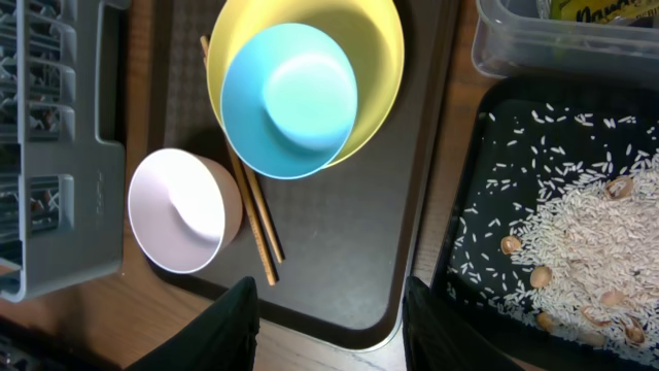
sideways offset of the yellow plate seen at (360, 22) from fingertips (centimeters) = 2.8 right
wrist-cam vertical offset from the gripper's centerline to the light blue bowl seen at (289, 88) (centimeters) = 2.4 up
the light blue bowl lateral offset from the jaws (centimeters) = 3.5 left
distance camera to the yellow plate (centimeters) = 28.1
end effector to the light blue bowl axial (centimeters) = 24.2
